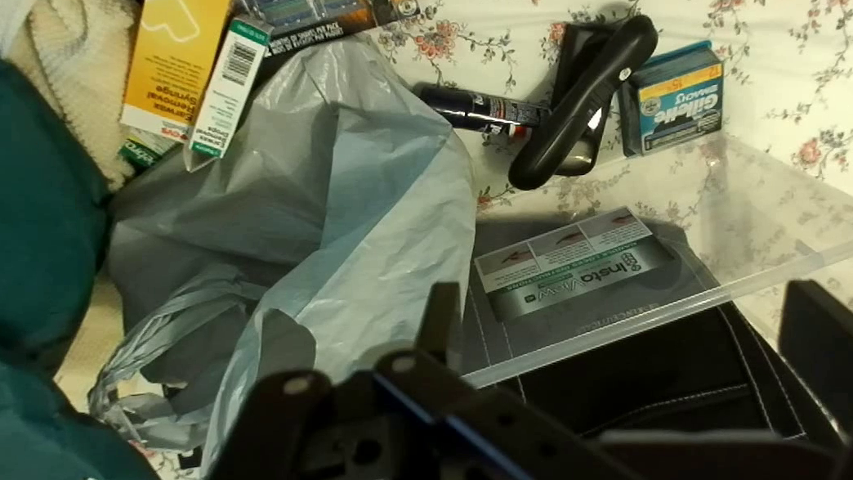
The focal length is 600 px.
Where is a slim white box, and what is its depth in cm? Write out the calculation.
Position in the image: (229, 87)
Endpoints: (200, 167), (254, 20)
Size in pixels = √((254 - 200)² + (167 - 20)²) = 157 px
Physical size ≈ 12.4 cm
Depth = focal length · physical size / size in pixels = 600 · 12.4 / 157 = 47.4 cm
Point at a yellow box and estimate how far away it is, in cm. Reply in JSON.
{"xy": [177, 38], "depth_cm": 42.0}
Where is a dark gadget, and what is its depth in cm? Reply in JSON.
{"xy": [576, 56], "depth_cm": 56.0}
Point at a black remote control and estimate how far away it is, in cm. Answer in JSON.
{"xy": [586, 99], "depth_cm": 55.0}
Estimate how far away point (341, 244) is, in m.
0.419
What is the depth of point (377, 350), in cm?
42.3
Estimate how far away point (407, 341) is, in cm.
43.2
